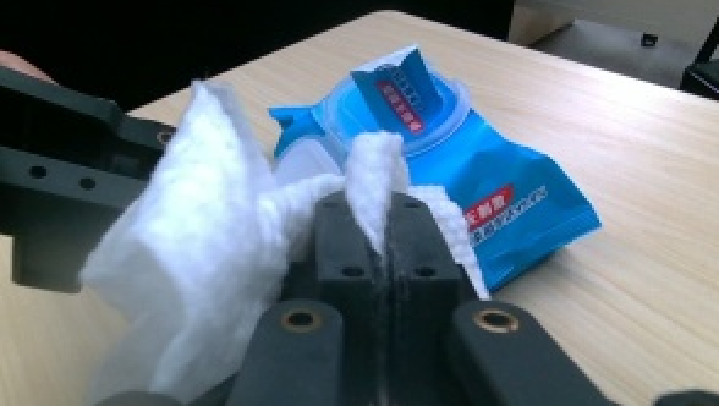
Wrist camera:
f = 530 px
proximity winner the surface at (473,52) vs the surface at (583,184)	the surface at (583,184)
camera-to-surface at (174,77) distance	0.883 metres
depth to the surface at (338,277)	0.076 metres
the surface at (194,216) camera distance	0.087 metres
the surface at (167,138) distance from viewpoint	0.132 metres
